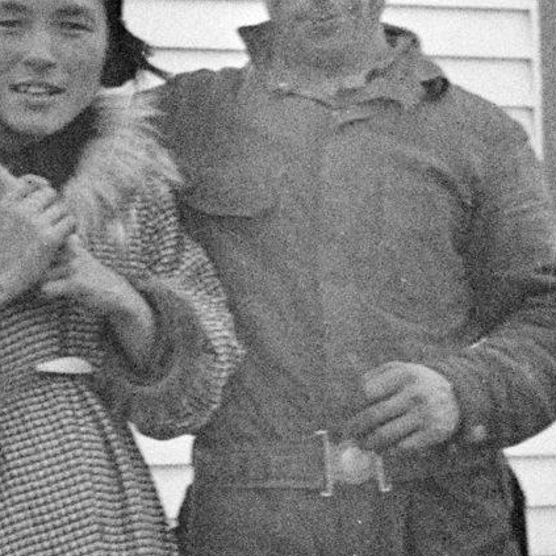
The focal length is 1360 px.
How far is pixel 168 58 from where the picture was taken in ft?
11.3

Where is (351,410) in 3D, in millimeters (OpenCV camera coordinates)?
(107, 193, 2000)

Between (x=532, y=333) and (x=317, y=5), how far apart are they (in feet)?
1.88

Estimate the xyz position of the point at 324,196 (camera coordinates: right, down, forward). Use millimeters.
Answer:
(66, -119, 2046)

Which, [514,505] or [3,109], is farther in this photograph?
[514,505]

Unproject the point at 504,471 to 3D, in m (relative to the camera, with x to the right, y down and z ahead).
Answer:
(0.35, 0.30, 2.15)

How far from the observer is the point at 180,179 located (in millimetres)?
1962

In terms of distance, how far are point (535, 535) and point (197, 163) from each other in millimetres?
1938

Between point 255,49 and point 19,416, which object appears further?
point 255,49

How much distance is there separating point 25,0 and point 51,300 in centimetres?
39

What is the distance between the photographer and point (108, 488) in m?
1.73

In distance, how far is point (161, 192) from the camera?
6.27 feet

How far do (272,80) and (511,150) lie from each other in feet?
1.24

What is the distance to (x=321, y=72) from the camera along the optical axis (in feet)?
7.00

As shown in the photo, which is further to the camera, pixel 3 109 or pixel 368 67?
pixel 368 67

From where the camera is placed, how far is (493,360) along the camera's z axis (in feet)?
6.49

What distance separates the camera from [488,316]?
2134 mm

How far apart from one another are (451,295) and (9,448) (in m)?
0.74

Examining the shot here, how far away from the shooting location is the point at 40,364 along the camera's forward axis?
5.72ft

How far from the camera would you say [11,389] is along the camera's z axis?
5.63 feet

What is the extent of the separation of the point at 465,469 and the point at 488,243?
1.12 feet
